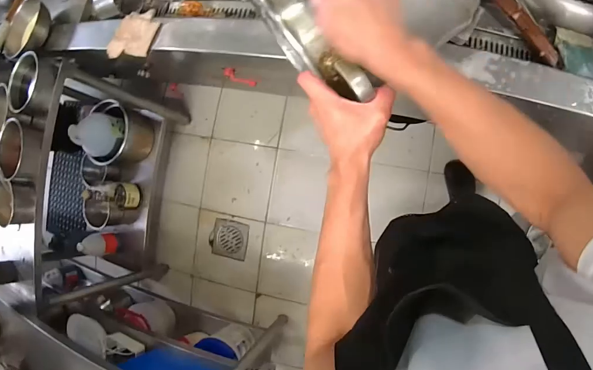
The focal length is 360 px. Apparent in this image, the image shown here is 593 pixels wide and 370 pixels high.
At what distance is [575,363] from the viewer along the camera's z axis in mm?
139

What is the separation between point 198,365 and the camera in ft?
3.10

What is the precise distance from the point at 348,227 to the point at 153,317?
1239mm

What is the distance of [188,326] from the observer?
1.34 metres

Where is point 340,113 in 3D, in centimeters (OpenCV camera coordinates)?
(4.8, -7.9, 39.4)

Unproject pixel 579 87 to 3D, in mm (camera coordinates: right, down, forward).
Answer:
(532, -184, 516)

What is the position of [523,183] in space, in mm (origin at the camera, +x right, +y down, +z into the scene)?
(203, 0, 281)

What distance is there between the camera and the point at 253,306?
59.51 inches

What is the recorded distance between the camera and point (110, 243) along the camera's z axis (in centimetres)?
135.0

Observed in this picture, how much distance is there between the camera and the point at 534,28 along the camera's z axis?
0.54m

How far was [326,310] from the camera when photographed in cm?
39.6

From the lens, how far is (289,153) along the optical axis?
4.867ft

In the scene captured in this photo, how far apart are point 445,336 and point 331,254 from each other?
6.94 inches

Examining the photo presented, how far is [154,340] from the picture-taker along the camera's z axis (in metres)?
1.07
